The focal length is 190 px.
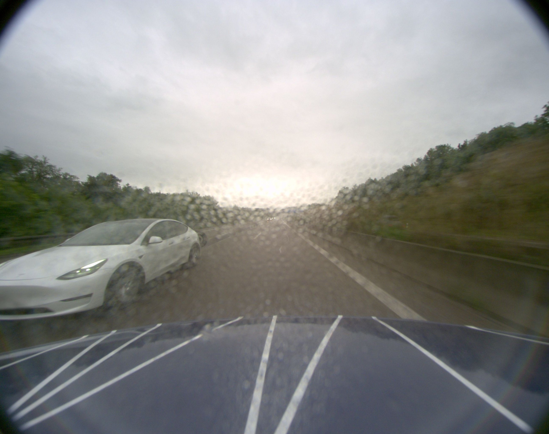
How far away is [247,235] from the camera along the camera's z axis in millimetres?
18110

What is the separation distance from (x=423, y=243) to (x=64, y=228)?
22.8 m

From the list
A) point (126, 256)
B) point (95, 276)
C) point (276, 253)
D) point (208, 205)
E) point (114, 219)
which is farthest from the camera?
point (208, 205)

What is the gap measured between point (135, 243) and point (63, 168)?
8093 cm

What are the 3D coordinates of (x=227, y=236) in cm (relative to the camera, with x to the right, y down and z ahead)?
(-442, 155, 1768)

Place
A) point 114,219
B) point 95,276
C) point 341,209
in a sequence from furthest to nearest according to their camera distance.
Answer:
point 114,219
point 341,209
point 95,276

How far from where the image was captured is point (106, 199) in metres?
42.5

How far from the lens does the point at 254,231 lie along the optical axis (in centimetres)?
2209

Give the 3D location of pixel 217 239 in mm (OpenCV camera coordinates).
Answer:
(-4554, 1607, 15010)

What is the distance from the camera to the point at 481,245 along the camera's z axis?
3.99 metres

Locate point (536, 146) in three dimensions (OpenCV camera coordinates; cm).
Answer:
(4279, -1194, 3159)

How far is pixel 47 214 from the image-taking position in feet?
48.2

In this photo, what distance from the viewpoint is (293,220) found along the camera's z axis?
4119 centimetres

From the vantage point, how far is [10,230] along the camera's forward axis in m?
12.8

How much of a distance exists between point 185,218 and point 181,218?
697mm

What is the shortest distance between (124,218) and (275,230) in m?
16.0

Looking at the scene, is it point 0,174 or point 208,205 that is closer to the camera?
point 0,174

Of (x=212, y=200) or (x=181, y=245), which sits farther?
(x=212, y=200)

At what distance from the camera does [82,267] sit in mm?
3300

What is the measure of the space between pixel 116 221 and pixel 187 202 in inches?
735

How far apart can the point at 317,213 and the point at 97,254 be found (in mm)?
15325

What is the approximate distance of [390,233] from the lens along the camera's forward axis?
6.48m

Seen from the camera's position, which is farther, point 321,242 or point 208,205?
point 208,205
